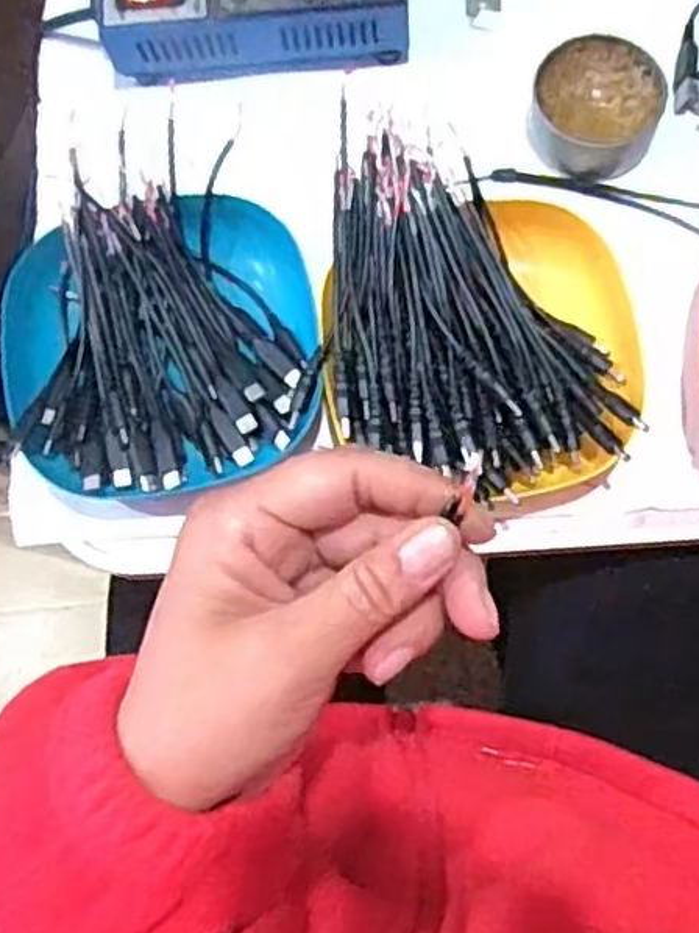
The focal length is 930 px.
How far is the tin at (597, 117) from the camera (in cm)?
46.0
